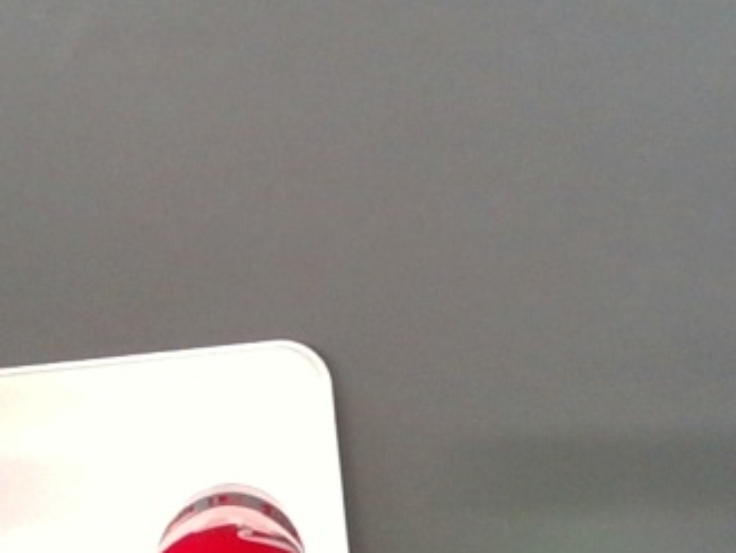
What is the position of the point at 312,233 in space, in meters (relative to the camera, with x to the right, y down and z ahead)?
(-0.038, -0.028, 0.580)

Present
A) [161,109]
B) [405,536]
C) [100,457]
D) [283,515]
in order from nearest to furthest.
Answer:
[283,515] → [161,109] → [100,457] → [405,536]

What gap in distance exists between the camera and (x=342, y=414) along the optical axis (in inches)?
24.19

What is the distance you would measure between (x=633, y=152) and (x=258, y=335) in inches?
10.70

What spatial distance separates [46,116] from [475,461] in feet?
1.244

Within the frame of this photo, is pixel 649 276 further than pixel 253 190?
Yes

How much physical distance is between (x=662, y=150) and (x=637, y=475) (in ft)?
0.768

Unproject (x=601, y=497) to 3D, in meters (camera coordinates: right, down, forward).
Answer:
(0.170, 0.164, 0.654)

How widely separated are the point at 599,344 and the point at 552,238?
0.085 m

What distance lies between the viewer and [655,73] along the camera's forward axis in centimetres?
58.0

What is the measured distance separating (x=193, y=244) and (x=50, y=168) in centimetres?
10.4

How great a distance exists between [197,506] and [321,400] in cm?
38.3

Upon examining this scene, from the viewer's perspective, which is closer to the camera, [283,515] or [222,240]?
[283,515]

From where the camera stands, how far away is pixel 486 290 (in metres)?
0.604

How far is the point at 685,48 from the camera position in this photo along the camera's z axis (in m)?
0.578

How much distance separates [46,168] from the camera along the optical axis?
0.549 metres

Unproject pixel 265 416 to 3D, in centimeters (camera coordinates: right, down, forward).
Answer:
(-7.3, 9.9, 60.4)

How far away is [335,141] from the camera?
0.566 meters

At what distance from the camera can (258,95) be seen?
1.816ft

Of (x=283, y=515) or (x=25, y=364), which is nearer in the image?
(x=283, y=515)

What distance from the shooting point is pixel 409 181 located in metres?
0.579

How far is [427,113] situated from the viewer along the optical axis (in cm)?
56.9

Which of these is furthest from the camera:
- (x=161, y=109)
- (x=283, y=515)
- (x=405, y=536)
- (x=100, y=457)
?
(x=405, y=536)
